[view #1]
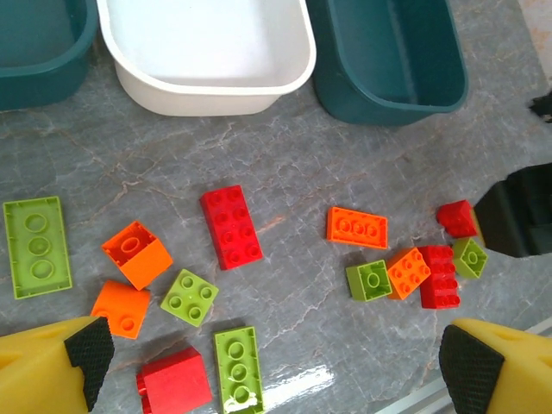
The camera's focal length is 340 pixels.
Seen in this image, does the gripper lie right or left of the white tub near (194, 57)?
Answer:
right
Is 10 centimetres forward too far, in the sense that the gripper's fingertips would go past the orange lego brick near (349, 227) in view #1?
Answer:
no
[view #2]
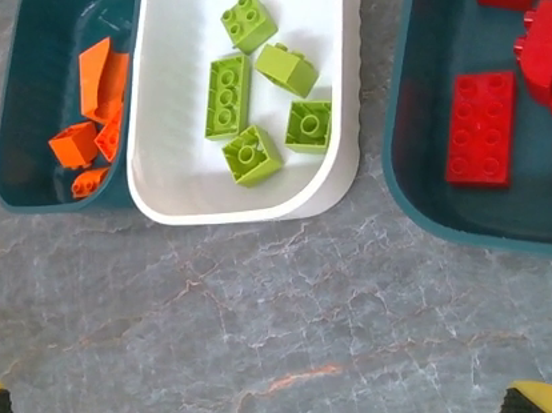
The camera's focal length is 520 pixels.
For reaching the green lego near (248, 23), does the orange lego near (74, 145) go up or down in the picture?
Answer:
up
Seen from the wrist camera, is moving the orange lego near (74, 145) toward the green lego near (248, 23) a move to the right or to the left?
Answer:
right
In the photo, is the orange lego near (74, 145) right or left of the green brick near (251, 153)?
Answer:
left
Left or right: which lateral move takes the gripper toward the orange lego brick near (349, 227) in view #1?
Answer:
right
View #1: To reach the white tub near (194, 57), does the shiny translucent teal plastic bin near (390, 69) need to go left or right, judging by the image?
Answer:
left
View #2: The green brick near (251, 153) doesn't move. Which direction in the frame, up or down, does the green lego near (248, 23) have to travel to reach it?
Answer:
down
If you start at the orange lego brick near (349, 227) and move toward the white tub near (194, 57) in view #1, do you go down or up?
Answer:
up
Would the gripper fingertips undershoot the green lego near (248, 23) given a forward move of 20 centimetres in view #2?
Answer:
yes
